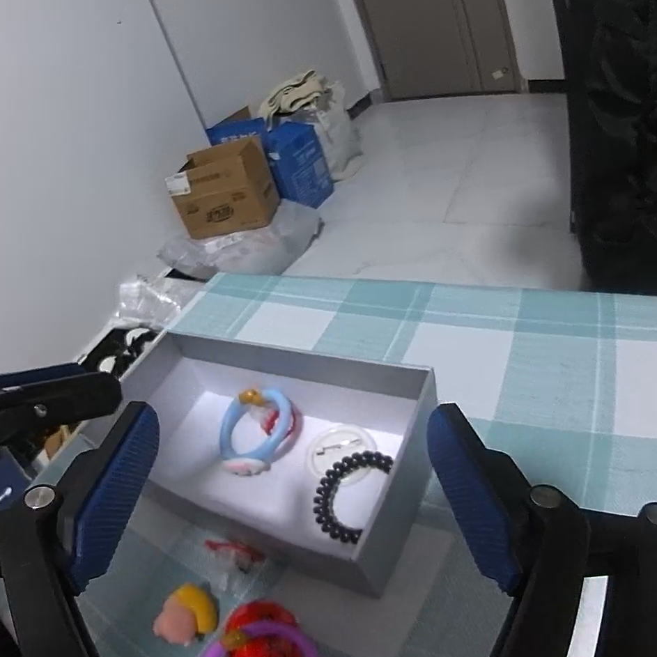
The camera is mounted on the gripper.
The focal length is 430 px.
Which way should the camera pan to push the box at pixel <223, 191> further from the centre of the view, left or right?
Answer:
right
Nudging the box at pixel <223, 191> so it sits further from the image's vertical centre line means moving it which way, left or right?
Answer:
left
